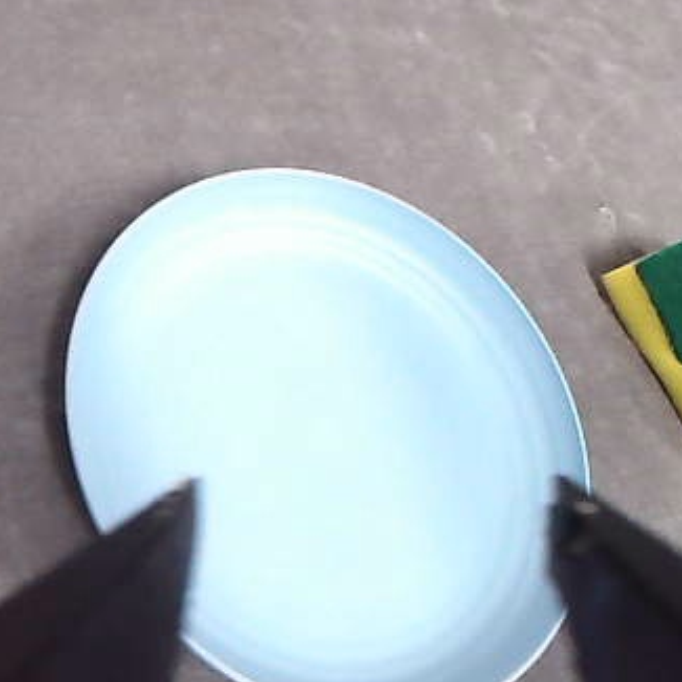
- lateral move to align with the plate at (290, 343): Left: 1.2 in
- approach-axis distance from fingertips to the plate: 8.4 in
